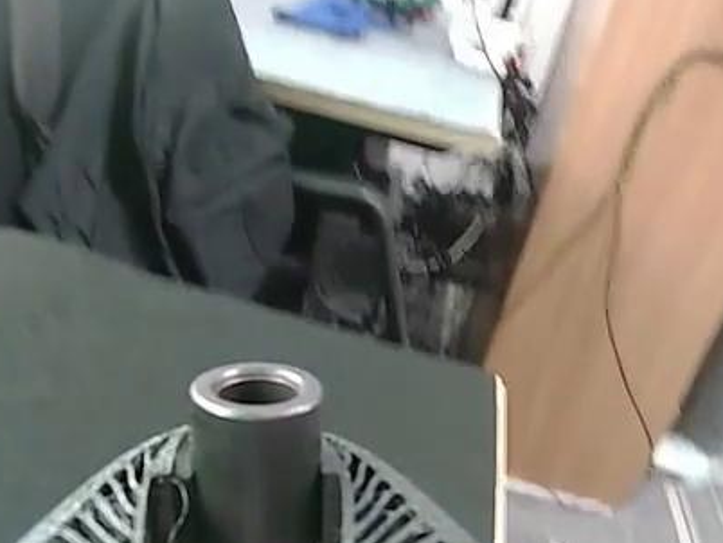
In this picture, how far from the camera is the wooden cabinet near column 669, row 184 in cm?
111.2 centimetres

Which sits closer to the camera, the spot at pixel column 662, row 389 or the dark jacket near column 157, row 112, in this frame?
The dark jacket near column 157, row 112

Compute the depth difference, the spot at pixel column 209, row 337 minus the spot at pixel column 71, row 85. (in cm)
-33.4 centimetres

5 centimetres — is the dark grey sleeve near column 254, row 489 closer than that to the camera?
No

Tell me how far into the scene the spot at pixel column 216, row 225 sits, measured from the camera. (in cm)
86.0 centimetres

